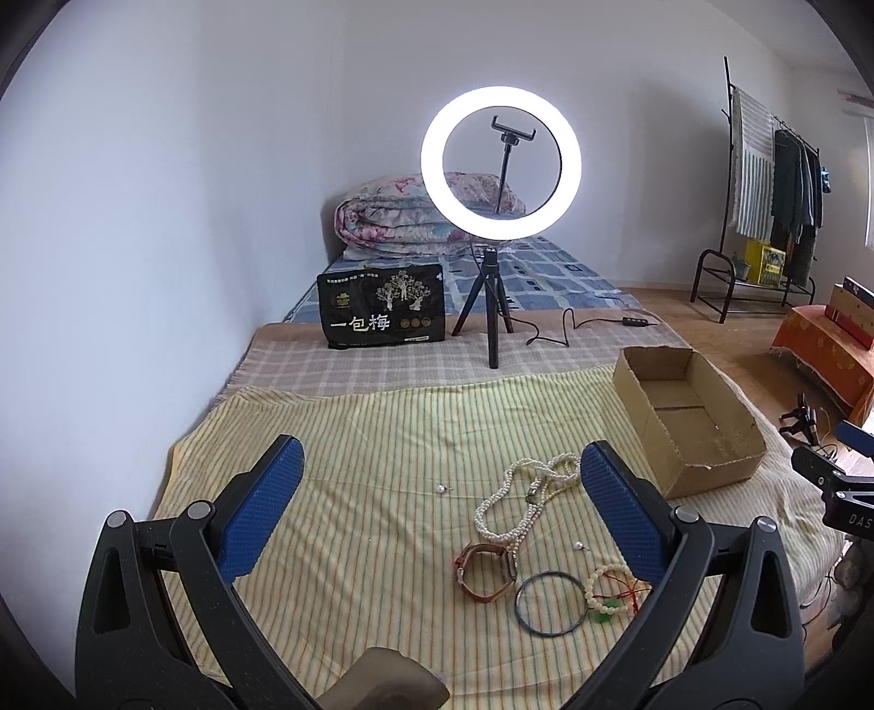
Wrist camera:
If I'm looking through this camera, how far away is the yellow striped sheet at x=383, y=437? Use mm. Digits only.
418
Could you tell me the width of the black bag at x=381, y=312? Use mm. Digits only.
150
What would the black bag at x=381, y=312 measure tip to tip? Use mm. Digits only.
236
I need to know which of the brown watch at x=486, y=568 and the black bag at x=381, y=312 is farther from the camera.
black bag
